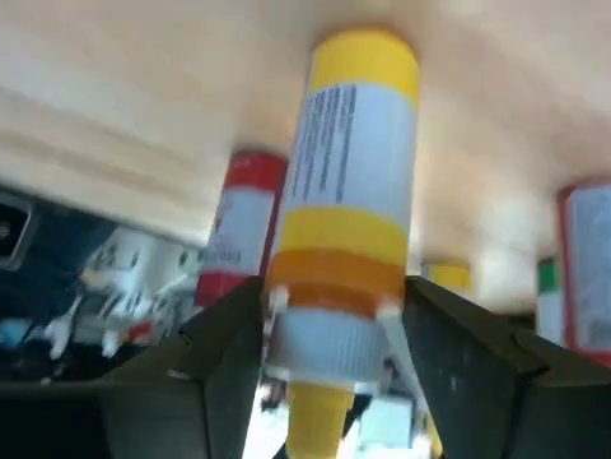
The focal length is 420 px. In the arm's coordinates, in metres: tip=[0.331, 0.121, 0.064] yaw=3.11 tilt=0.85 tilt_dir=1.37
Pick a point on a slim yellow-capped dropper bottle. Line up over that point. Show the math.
Slim yellow-capped dropper bottle: pixel (346, 203)
Where the gripper would land: (376, 80)
Offset right in the picture ~ -0.004 m
Offset up in the picture ~ 0.020 m (as if seen from straight overhead; perspective puts the point's pixel below the landing spot)
Picture right, in the arm's axes = (cos(yaw), sin(yaw)) = (cos(3.11), sin(3.11)) = (-1.000, 0.032)
Picture up, in the arm's axes = (-sin(yaw), cos(yaw)) = (-0.032, -1.000)
Move = offset right * picture right + offset up * picture up = -0.004 * (-1.000, 0.032) + 0.020 * (-0.032, -1.000) = (0.003, -0.020) m
Target = tip + move = (0.331, 0.121) + (0.003, -0.020) = (0.334, 0.101) m
Distance to move = sqrt(0.003**2 + (-0.020)**2) = 0.02022 m
Lined up before the move (within 0.02 m)? 0.02022 >= 0.02, so no
